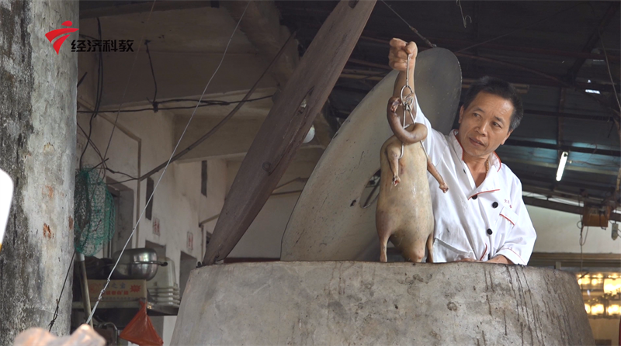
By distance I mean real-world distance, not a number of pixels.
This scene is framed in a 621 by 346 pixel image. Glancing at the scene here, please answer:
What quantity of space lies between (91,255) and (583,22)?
3.85m

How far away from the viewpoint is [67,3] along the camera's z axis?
300 cm

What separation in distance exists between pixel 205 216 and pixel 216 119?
2110mm

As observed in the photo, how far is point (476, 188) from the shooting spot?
228cm

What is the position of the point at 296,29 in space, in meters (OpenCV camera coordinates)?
(-0.11, -1.17, 5.50)

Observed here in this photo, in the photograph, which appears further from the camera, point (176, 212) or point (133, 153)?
point (176, 212)

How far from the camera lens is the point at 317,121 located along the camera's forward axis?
7164 millimetres

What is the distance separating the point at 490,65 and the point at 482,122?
3339 mm

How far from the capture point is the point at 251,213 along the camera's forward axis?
98.7 inches

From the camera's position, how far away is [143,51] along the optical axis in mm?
6102

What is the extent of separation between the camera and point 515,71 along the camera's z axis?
5359 millimetres

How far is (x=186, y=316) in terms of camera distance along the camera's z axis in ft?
6.43

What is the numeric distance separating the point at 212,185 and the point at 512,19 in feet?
19.9

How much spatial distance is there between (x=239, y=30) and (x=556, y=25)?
2.43m

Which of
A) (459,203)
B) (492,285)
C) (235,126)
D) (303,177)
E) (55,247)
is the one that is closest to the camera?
(492,285)

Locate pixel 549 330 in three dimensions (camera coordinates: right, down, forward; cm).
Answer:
(63, 41, 177)

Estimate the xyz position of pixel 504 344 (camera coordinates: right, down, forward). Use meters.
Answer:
(0.48, 0.43, 1.68)

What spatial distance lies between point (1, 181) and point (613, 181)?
7.84 meters

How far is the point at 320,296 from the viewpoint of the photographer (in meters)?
1.72

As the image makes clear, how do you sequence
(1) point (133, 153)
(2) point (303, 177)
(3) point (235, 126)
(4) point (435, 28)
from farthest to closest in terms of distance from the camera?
(2) point (303, 177), (3) point (235, 126), (1) point (133, 153), (4) point (435, 28)

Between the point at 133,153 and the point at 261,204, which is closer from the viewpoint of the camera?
the point at 261,204

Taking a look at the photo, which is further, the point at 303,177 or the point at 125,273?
the point at 303,177

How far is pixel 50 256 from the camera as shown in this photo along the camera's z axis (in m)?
2.77
